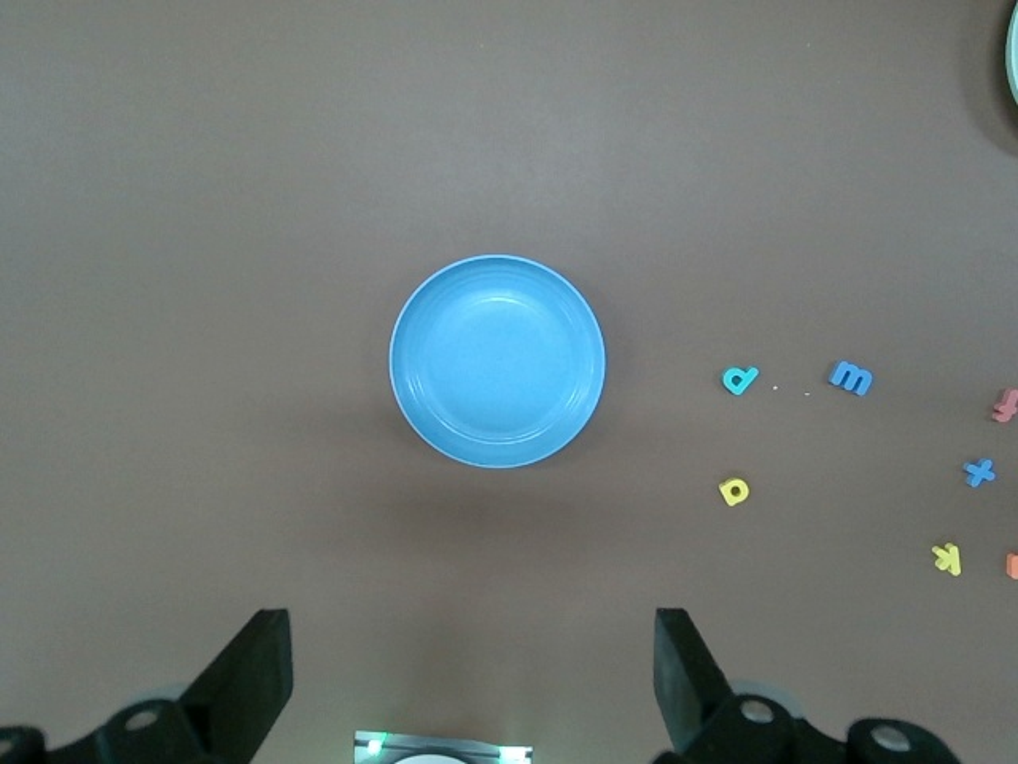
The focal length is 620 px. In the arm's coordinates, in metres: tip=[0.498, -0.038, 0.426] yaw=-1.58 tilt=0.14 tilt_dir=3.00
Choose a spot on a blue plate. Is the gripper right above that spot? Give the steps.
Blue plate: at (497, 360)
Where the gripper would land: (510, 354)
Gap right in the image ≈ -0.013 m
Gap up in the image ≈ -0.005 m
Image right, in the arm's axes = (cos(yaw), sin(yaw)) = (cos(-1.58), sin(-1.58)) = (-0.009, -1.000)
Image up, in the arm's axes = (-sin(yaw), cos(yaw)) = (1.000, -0.009)
Move = gap right × image right + gap up × image up = -0.013 × (-0.009, -1.000) + (-0.005) × (1.000, -0.009) = (-0.005, 0.013) m
Goal = tip + move = (0.498, -0.038) + (-0.005, 0.013) = (0.493, -0.025) m
Distance to move = √((-0.005)² + 0.013²) = 0.014 m
Lined up (within 0.02 m)? 0.014 < 0.02, so yes
